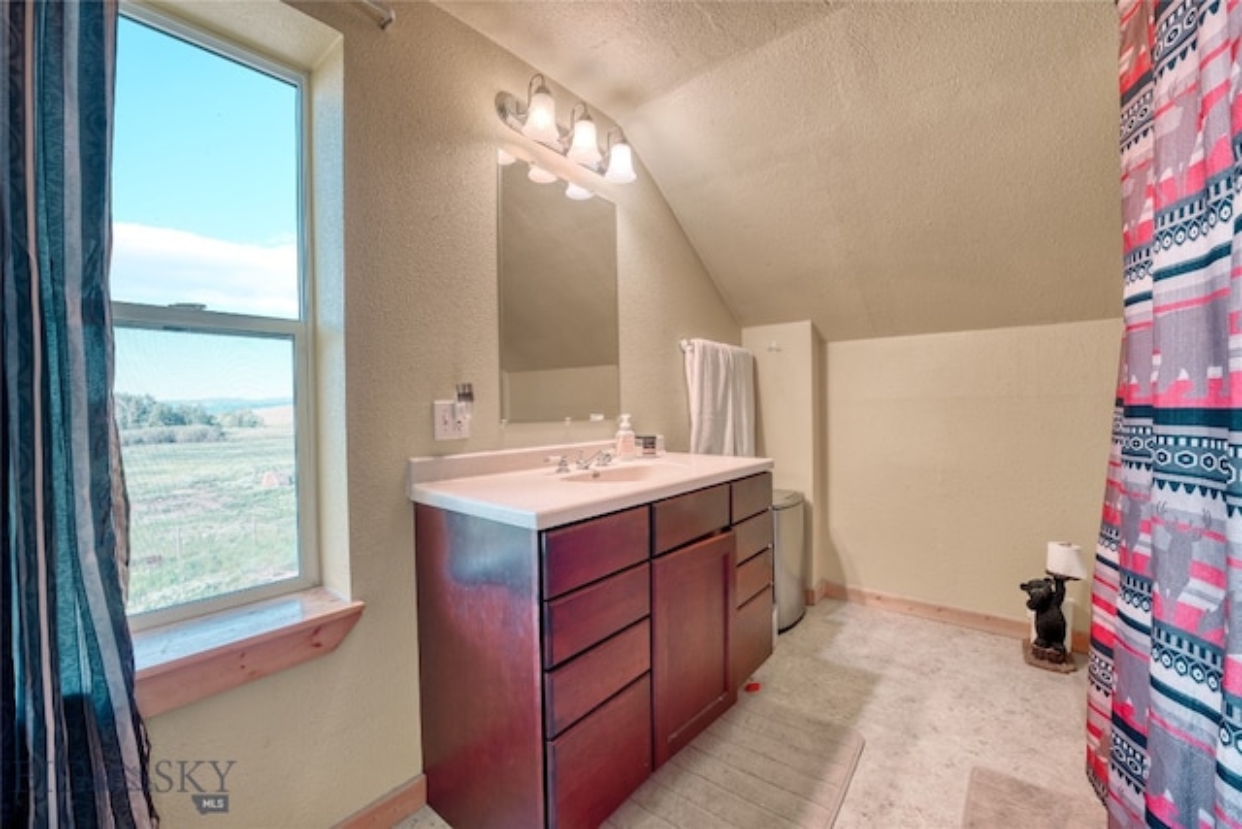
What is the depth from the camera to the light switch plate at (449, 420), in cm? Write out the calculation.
Edges: (451, 399), (451, 440)
Physical size parallel to the image plane ≈ 12.0 cm
Size in pixels = 440 - 399 = 41 px
Focal length ≈ 500 px
Depth = focal length · physical size / size in pixels = 500 · 12.0 / 41 = 146.3 cm
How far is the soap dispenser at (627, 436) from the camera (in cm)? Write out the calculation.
Edges: (625, 412), (626, 459)
Physical size parallel to the image plane ≈ 18.2 cm
Size in pixels = √((626 - 625)² + (459 - 412)²) = 47 px
Depth = focal length · physical size / size in pixels = 500 · 18.2 / 47 = 193.6 cm
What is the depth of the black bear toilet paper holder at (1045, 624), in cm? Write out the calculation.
Edges: (1050, 574), (1052, 662)
Physical size parallel to the image plane ≈ 37.1 cm
Size in pixels = √((1052 - 1050)² + (662 - 574)²) = 88 px
Depth = focal length · physical size / size in pixels = 500 · 37.1 / 88 = 210.8 cm
